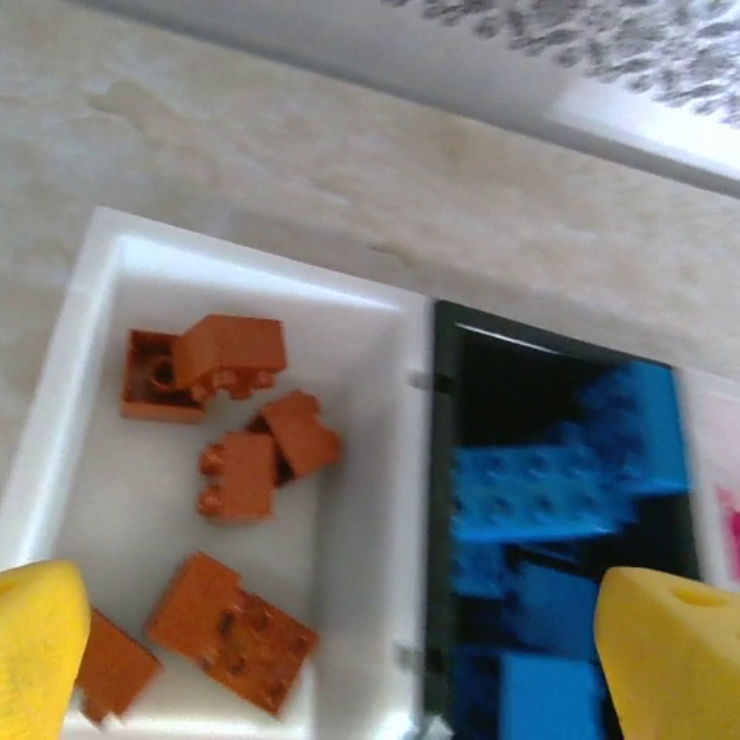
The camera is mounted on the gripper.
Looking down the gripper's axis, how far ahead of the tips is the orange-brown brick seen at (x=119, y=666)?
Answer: approximately 6.1 cm
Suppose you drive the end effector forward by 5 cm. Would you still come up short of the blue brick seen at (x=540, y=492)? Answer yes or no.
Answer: yes
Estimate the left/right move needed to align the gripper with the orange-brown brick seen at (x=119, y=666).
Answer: left: 7.0 cm
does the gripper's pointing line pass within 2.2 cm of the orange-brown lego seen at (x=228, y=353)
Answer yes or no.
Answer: no
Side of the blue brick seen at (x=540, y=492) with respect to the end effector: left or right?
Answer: right
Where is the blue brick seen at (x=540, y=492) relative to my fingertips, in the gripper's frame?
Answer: right: 7.2 cm, down: 6.3 cm, forward: 11.0 cm
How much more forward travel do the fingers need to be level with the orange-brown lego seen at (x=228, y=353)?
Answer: approximately 12.6 cm
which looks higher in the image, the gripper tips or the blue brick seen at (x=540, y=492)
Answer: the blue brick seen at (x=540, y=492)
